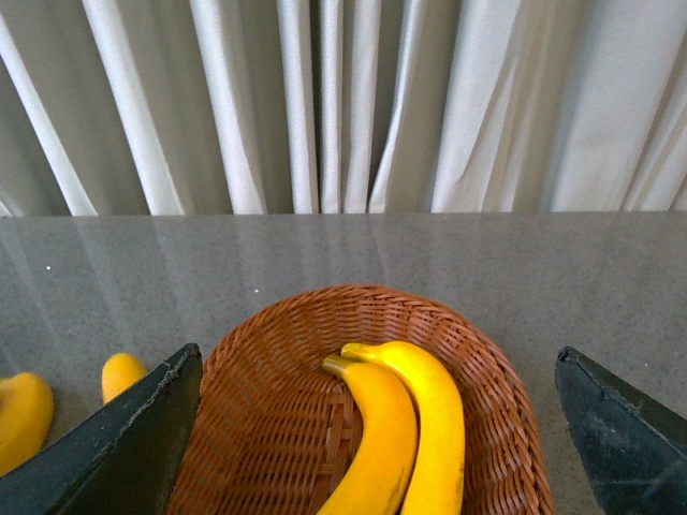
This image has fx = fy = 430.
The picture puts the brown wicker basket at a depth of 33.4 cm.
